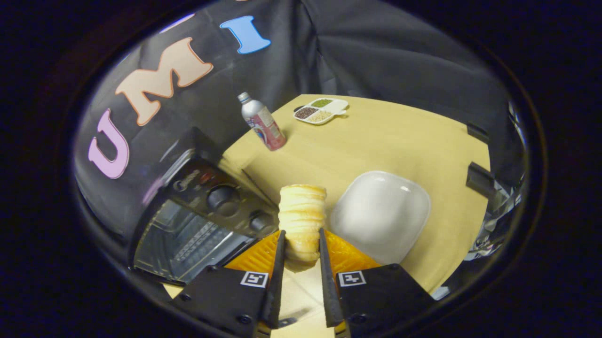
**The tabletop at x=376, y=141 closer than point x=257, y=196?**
No

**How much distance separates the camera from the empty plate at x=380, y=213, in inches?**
Depth: 7.8 in.

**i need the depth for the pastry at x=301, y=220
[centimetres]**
12.7 cm or so.

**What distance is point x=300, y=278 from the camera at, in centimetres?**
Somewhere near 16.6 cm.

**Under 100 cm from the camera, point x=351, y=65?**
Yes

